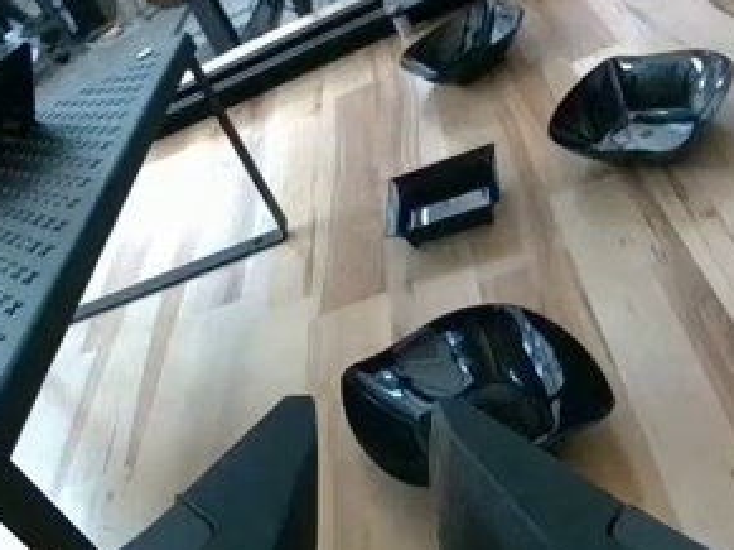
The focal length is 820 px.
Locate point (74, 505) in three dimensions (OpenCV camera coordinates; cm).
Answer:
(-14.3, 11.3, 38.7)

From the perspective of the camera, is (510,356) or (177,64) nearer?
(510,356)

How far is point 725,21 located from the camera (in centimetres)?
50.3

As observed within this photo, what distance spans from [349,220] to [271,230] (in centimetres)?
5.8

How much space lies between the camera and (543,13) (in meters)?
0.636

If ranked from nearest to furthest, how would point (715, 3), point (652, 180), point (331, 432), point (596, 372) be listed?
point (596, 372), point (331, 432), point (652, 180), point (715, 3)

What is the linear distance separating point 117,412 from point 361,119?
29.4 cm

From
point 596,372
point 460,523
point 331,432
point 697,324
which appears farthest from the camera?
point 331,432

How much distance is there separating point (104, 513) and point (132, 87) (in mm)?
205

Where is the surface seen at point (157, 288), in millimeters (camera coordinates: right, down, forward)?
(-140, 9, 535)

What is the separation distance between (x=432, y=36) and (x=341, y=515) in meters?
0.403

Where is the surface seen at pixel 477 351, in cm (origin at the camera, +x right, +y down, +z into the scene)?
(4.1, 2.9, 31.0)

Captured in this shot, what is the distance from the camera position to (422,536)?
291 millimetres

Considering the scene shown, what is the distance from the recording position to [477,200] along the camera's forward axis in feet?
1.433

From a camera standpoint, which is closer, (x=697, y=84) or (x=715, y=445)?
(x=715, y=445)

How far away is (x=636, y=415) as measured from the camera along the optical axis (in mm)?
295

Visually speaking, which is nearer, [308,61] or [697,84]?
[697,84]

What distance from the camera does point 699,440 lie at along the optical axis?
276 millimetres

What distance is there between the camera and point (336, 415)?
36.2cm

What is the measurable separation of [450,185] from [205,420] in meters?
0.182

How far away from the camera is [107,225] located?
0.283 m

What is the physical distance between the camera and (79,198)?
0.969 ft

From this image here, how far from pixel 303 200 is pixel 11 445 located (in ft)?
1.208
